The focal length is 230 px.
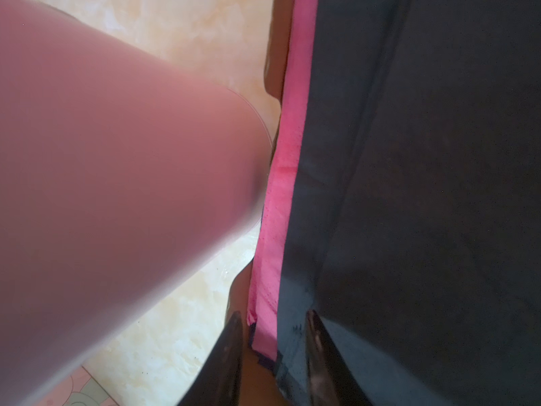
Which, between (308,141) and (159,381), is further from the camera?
(159,381)

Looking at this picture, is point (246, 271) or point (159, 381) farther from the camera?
point (159, 381)

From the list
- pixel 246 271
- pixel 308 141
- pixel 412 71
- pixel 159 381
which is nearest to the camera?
pixel 412 71

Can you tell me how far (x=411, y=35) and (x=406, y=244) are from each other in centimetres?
6.6

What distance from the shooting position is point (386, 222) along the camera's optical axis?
8.6cm

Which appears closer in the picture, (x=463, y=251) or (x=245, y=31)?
(x=463, y=251)

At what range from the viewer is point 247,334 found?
129 millimetres

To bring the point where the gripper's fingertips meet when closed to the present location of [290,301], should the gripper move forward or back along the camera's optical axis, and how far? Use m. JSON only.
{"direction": "forward", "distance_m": 0.018}

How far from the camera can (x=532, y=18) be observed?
6.2 cm

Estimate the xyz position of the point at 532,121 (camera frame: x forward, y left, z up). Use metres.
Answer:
(0.065, -0.078, 0.023)

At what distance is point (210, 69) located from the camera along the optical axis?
0.482 ft

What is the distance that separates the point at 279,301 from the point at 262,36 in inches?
5.57

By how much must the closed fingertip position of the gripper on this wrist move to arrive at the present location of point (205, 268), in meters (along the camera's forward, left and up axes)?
(0.087, 0.051, -0.002)

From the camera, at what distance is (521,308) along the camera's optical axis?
7.9 cm

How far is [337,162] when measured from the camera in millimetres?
90

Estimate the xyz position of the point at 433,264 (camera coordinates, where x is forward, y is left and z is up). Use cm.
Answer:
(8.5, -6.1, -2.1)

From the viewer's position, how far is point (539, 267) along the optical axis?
2.91 inches

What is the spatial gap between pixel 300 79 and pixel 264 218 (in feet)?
0.197

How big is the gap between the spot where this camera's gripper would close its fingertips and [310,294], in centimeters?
2.3

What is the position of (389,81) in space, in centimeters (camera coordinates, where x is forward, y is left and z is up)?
(7.4, -4.0, 3.8)

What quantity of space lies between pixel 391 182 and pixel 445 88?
0.103 ft

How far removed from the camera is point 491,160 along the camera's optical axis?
0.071 meters

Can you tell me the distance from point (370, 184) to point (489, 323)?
6.3 cm

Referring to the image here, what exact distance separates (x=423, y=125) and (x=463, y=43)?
23 mm

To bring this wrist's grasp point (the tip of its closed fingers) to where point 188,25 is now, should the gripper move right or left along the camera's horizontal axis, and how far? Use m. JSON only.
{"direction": "left", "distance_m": 0.054}

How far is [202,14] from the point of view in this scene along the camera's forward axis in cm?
14.1

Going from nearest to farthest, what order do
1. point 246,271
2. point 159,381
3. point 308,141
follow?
point 308,141
point 246,271
point 159,381
